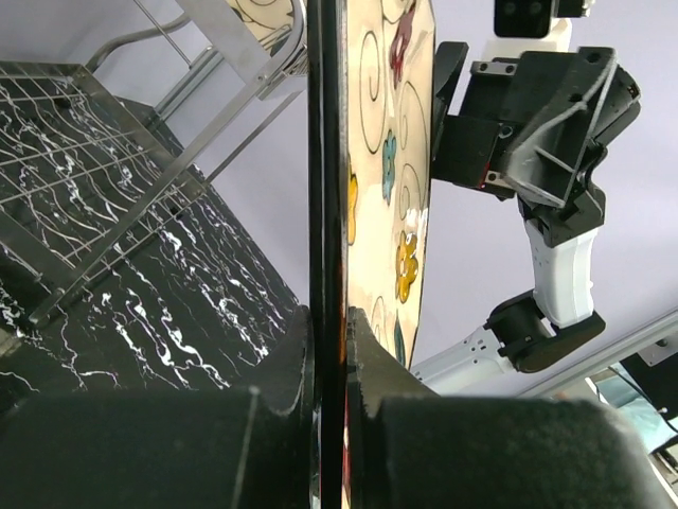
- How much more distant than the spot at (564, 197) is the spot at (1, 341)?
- 131mm
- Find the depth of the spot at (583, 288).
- 505mm
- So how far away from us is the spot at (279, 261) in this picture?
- 989mm
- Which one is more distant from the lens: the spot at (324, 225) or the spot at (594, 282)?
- the spot at (594, 282)
